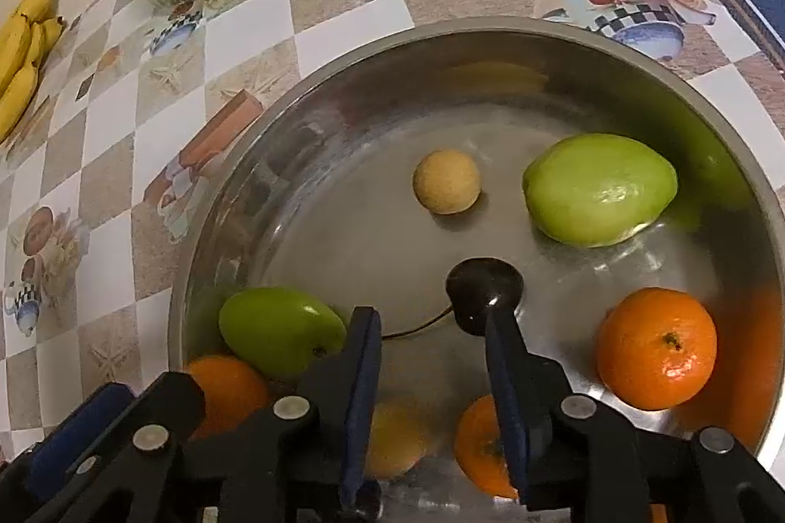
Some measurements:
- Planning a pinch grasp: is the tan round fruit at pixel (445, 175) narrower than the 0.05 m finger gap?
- Yes
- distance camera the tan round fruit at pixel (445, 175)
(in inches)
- 6.8 in
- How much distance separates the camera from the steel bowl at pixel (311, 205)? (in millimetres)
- 205 mm
